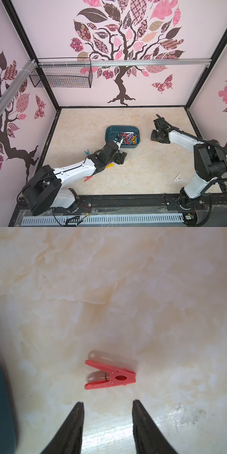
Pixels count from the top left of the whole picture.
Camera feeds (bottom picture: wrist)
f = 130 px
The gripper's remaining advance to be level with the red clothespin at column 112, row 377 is 4.2 cm.
